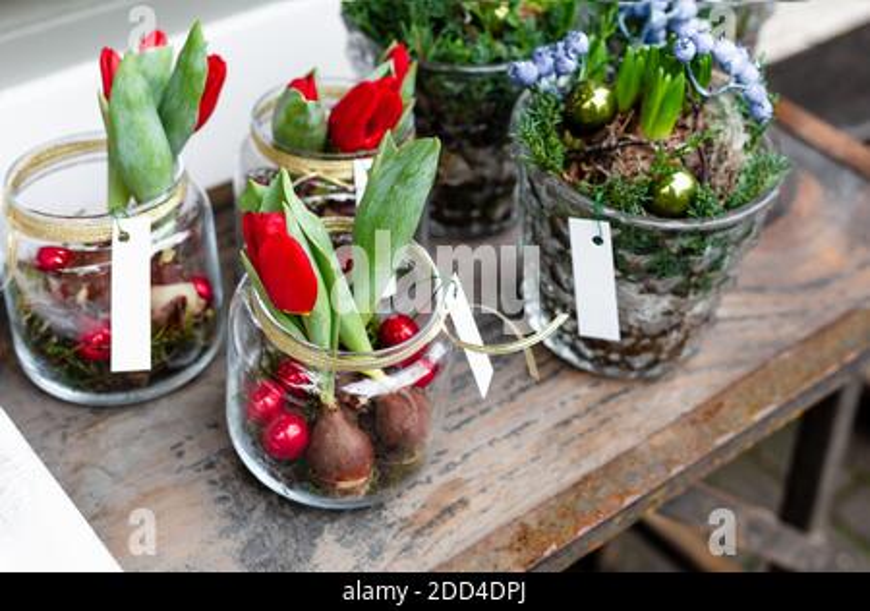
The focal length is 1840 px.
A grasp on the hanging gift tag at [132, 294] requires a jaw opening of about 1.7 centimetres.
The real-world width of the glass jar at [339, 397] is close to 10.7 centimetres.
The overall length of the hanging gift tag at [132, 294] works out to 6.9 centimetres.
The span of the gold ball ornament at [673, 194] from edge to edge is 2.5 centimetres.
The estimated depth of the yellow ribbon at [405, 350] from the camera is 81.9 centimetres.
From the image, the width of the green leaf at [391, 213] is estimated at 2.7 centimetres.
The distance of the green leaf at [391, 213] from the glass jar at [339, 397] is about 8.6 centimetres.
